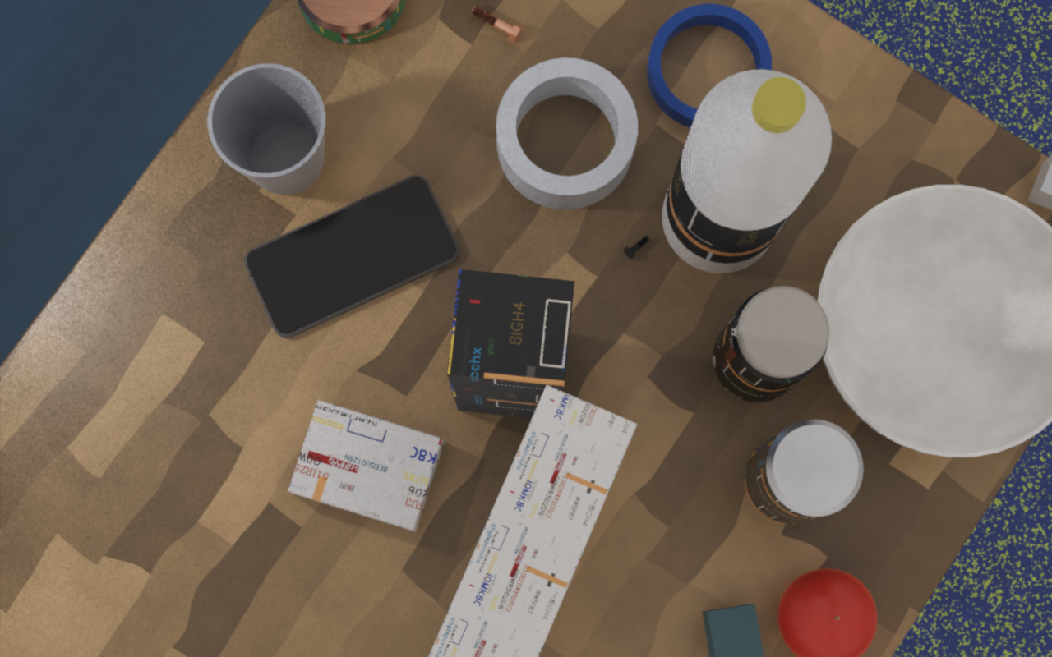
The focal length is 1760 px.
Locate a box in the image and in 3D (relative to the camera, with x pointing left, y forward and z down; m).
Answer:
[366, 466], at (0.116, 1.279, 0.100)

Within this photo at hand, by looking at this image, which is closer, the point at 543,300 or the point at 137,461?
the point at 543,300

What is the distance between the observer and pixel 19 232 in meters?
1.627

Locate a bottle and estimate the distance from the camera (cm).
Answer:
[745, 169], 108.0 cm

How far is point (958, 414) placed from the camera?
4.267 feet

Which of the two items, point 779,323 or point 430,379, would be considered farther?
point 430,379

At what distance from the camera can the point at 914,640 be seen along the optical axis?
2182 millimetres

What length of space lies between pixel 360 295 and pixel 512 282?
237 mm

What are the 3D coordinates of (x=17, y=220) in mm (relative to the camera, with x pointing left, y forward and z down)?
(465, 1605, -99)

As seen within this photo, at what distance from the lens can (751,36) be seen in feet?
4.384

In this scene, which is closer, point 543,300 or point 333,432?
point 543,300

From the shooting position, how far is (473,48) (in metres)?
1.358

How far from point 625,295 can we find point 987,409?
0.280 meters

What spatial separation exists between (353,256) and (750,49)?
1.132 feet

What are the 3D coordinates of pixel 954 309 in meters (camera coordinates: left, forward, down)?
(-0.323, 1.324, -0.015)

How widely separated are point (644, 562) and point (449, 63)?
0.410 meters

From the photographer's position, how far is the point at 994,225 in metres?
1.294

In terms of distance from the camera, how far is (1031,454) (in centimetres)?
221.9

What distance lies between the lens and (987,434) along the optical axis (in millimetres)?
1273
